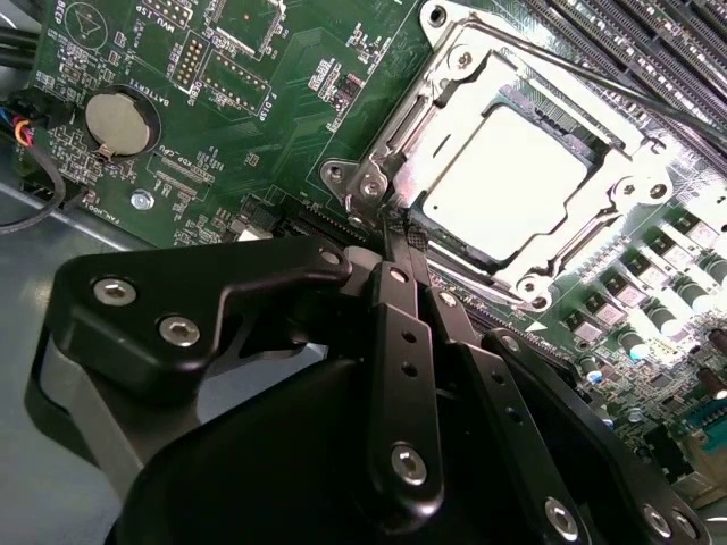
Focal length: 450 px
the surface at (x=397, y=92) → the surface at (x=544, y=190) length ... 5.7 centimetres
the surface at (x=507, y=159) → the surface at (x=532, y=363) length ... 6.5 centimetres
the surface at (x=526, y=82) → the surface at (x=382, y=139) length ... 4.6 centimetres
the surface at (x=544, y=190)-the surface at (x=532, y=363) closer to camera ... The surface at (x=532, y=363)
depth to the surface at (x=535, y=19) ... 12.5 centimetres
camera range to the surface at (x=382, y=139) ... 14.1 centimetres
